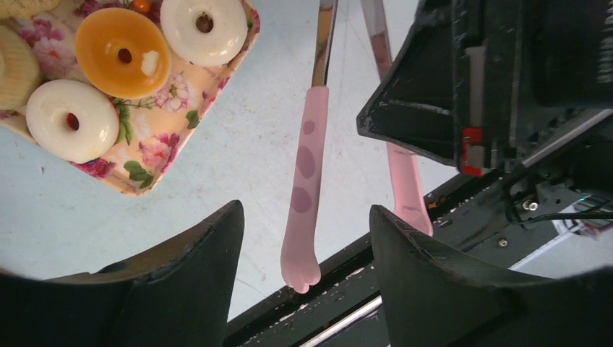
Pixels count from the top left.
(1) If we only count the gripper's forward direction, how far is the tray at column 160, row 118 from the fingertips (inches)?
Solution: 5.8 inches
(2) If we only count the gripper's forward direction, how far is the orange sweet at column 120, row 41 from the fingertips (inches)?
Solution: 6.1 inches
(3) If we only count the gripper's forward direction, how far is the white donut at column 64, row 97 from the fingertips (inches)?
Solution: 5.0 inches
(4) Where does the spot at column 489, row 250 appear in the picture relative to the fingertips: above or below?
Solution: Below
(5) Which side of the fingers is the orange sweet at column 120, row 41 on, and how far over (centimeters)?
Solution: Left: 14.7 centimeters
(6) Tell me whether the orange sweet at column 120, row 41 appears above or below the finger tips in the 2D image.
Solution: Above
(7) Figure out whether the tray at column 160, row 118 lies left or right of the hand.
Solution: Left
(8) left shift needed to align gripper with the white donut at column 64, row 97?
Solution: Yes
